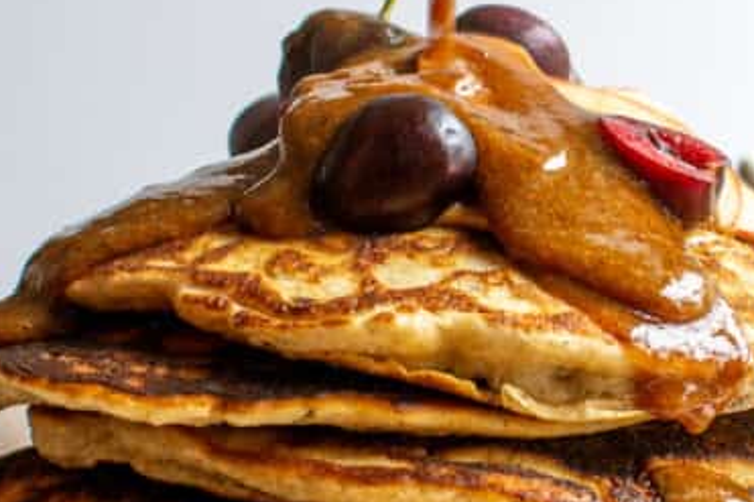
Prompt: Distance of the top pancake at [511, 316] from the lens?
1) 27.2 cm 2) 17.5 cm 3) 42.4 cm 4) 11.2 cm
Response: 3) 42.4 cm

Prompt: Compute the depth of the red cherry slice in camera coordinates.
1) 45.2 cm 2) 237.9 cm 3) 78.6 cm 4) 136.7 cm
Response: 1) 45.2 cm

